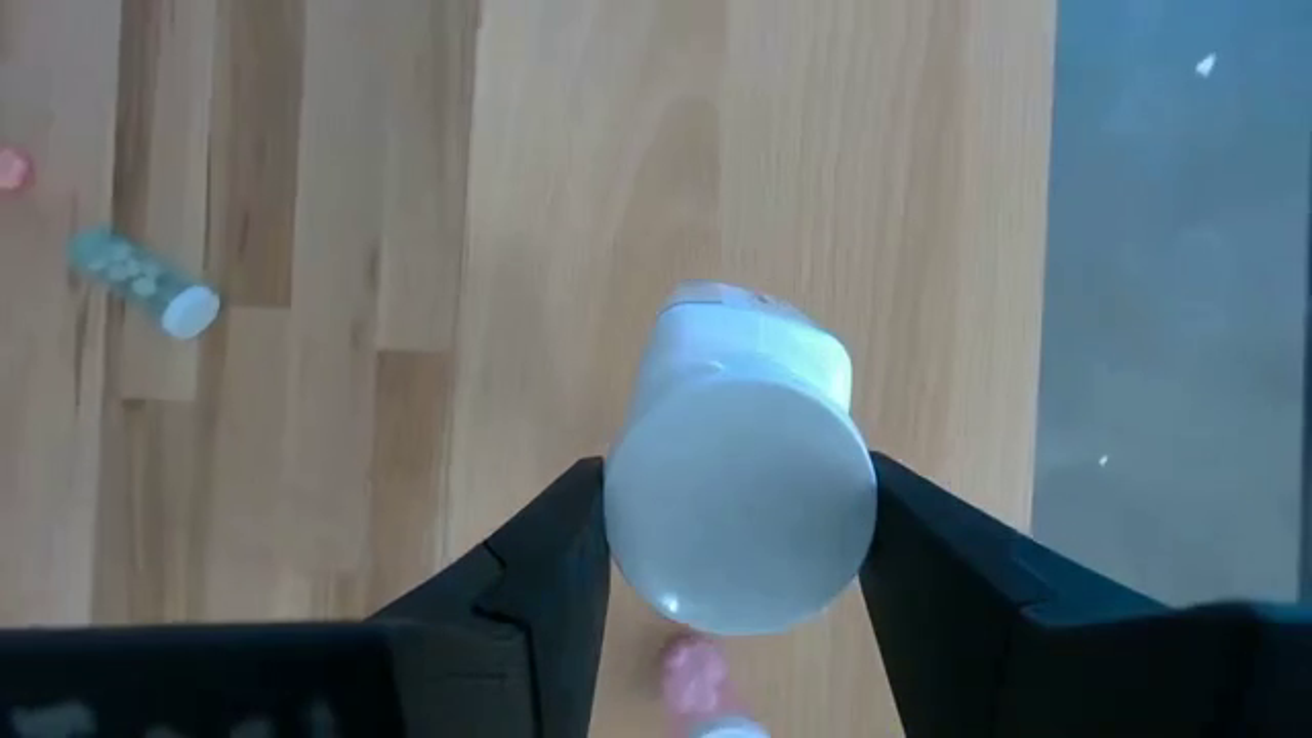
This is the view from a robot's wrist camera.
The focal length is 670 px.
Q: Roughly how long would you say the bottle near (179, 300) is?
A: I make the bottle near (179, 300) about 0.079 m.
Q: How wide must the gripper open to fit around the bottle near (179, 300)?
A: I'd say 0.026 m.
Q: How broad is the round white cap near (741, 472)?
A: 0.037 m
